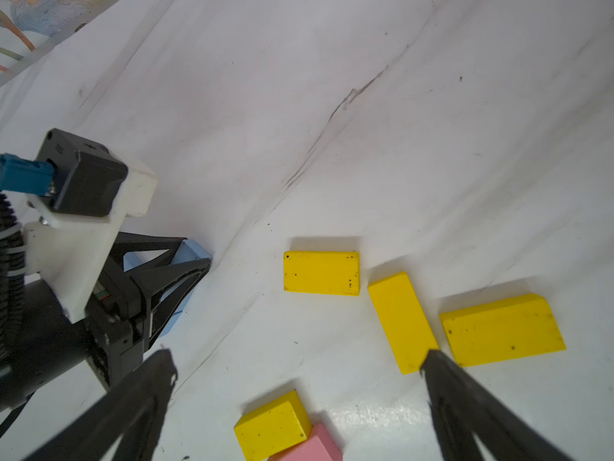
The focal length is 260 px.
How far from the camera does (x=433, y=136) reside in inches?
7.88

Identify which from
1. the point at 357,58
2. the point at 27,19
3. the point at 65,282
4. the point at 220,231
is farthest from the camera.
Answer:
the point at 27,19

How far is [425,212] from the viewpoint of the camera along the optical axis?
20.1cm

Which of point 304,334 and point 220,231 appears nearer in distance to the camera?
point 304,334

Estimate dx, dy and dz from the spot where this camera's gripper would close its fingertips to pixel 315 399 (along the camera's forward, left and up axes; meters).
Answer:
(0.124, -0.010, -0.084)

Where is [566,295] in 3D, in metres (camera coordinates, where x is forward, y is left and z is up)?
(0.178, -0.169, -0.039)

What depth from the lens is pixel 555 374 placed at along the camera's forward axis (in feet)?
0.589

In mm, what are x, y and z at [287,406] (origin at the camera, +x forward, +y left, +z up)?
(212, 16, -132)

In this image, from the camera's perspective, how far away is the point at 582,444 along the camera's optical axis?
0.577 ft

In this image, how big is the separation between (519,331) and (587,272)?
0.191 feet

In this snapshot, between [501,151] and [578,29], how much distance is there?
3.44 inches

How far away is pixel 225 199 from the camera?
0.247m

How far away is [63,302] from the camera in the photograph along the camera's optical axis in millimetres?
137

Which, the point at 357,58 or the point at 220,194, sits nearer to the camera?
the point at 357,58

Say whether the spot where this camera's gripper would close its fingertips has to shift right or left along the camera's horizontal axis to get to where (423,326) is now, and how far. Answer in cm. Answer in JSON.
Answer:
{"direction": "right", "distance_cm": 8.5}

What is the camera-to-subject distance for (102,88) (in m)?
0.297

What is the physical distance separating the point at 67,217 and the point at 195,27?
245 mm

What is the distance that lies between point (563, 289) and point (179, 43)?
0.392 metres

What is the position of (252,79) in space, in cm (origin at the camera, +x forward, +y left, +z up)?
(24.3, 5.3, 13.6)

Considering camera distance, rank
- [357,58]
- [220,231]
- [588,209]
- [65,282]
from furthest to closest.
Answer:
[220,231] → [357,58] → [588,209] → [65,282]

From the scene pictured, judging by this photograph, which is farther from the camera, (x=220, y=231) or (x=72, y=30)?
(x=72, y=30)

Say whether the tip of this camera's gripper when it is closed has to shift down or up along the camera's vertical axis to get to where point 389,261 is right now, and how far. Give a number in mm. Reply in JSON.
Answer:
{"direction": "up", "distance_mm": 25}

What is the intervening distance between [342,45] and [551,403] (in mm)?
289

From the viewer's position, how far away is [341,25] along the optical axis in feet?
0.725

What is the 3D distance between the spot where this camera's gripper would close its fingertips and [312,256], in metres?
0.116

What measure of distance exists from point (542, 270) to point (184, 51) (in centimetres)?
36.4

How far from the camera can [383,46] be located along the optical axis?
0.211 m
